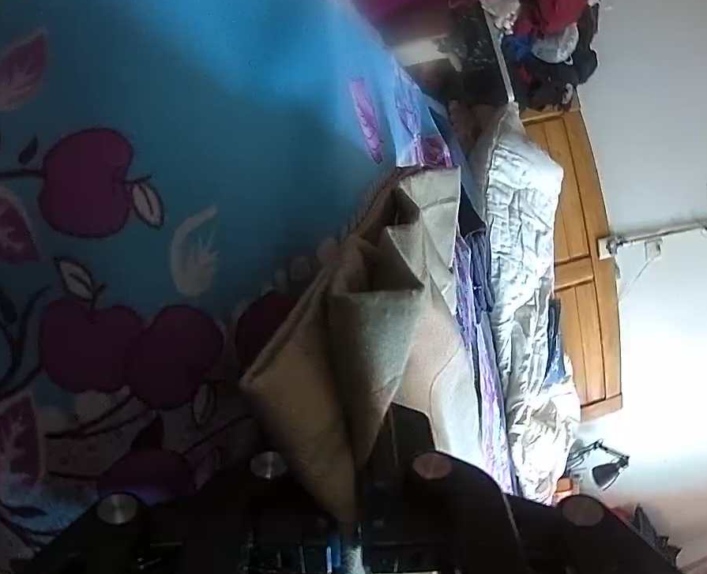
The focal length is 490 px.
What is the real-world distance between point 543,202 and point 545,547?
142.3cm

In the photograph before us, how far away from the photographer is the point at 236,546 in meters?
0.062

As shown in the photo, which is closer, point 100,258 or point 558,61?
point 100,258

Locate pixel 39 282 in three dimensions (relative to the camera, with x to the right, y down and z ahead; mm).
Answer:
(-49, 0, 65)

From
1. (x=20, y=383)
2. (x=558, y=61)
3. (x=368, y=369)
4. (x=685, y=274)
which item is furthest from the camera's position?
(x=685, y=274)

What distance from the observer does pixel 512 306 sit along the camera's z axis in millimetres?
1296

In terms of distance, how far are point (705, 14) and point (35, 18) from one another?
214.1cm

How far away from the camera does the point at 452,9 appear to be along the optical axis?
950mm

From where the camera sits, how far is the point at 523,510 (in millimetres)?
72

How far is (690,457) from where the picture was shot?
1814mm

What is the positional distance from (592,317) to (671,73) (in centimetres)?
100.9

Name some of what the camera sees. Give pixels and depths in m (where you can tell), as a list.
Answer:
- pants (369, 320)
- pale quilt (527, 272): 1.323 m
- wooden cabinet (582, 256): 1.696 m

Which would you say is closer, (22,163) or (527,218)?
(22,163)

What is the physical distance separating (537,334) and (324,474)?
139.2 centimetres

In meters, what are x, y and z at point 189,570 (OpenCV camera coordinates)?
(-0.022, 0.039, 0.056)

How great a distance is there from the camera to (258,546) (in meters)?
0.069

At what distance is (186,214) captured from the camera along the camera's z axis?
3.31 inches

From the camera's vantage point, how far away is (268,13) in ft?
0.369
